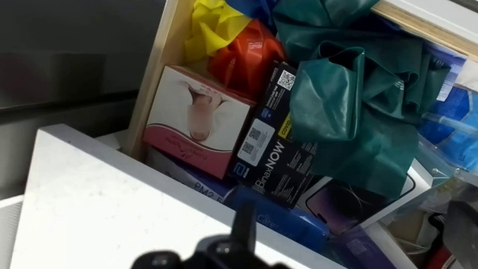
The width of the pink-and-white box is 137 millimetres.
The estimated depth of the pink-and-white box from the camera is 507 millimetres.
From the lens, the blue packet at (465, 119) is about 466 millimetres away.
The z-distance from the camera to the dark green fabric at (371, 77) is 438 millimetres.
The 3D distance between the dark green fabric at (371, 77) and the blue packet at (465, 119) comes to 143 millimetres.
